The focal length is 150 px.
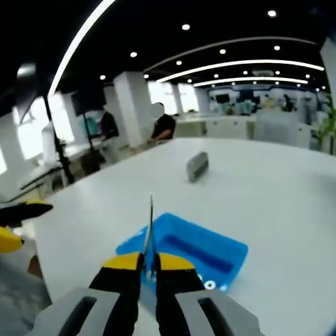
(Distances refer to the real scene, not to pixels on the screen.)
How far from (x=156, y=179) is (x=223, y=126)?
2249mm

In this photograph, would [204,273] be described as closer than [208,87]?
Yes

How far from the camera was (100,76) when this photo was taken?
3.316 metres

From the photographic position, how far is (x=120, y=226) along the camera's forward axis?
0.332m

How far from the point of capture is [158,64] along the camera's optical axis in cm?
349.8

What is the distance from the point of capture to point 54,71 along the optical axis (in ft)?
6.684

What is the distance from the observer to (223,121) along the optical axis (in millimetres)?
2390

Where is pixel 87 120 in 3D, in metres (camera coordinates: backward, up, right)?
(-1.630, 0.610, -0.982)

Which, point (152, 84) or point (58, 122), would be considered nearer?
point (58, 122)

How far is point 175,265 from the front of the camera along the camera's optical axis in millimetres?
79

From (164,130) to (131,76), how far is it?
2.297m

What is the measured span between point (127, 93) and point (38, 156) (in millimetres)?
2741

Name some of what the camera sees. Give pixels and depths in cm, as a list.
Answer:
- container (217, 246): 20.5 cm

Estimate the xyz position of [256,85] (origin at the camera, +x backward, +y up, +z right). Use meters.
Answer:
(-3.909, 2.773, 3.062)

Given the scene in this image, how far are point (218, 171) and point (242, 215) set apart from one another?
0.819 feet

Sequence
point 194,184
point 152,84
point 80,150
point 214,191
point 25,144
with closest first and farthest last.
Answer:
point 214,191
point 194,184
point 80,150
point 25,144
point 152,84

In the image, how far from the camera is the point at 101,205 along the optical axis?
42.7 cm

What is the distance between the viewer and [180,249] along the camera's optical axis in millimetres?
244
